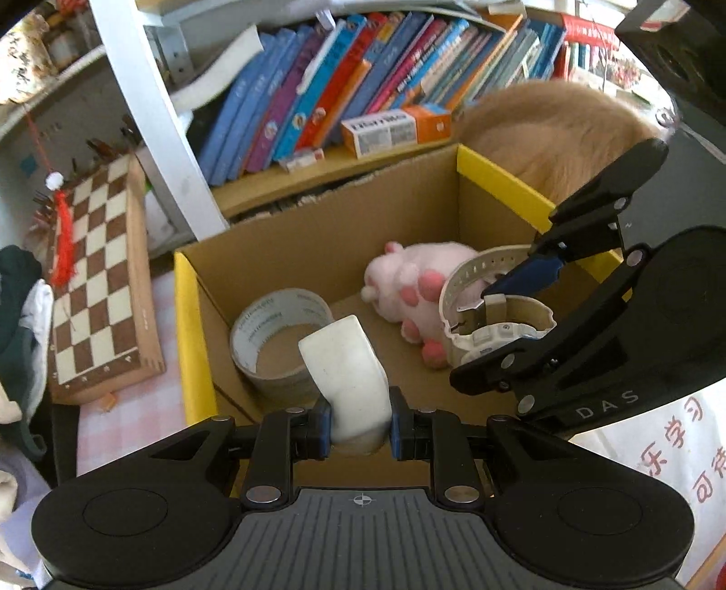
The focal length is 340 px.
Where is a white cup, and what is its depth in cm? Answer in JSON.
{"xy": [347, 368], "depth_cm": 12.6}
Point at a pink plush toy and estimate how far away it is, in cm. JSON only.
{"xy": [409, 291], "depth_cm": 22.7}
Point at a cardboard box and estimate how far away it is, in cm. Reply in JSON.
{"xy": [318, 236], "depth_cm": 24.8}
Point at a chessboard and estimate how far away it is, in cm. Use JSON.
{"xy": [102, 282], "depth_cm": 26.3}
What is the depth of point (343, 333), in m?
0.136
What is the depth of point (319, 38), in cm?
31.4
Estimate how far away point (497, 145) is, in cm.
25.7
